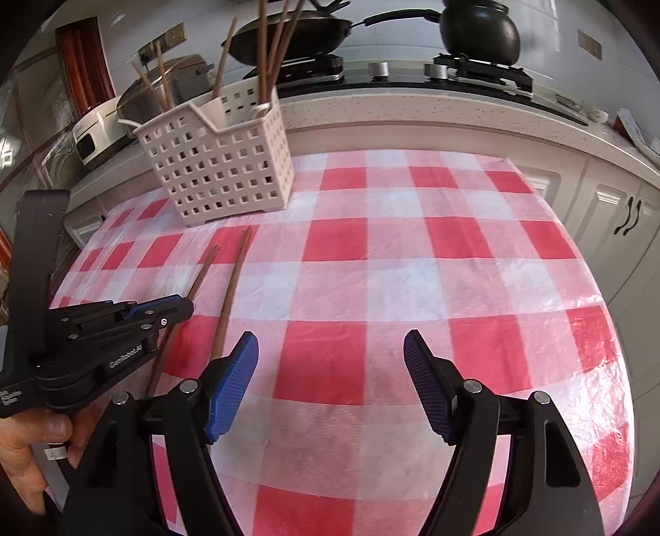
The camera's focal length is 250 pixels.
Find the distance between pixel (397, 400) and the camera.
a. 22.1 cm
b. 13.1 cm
b. 13.1 cm
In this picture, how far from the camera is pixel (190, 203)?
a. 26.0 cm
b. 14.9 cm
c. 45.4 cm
a. 26.0 cm
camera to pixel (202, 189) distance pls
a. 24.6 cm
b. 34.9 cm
a. 24.6 cm
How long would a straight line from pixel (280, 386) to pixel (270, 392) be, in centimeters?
0.8 cm.
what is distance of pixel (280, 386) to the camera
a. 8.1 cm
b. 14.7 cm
b. 14.7 cm
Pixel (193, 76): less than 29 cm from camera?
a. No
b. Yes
a. No
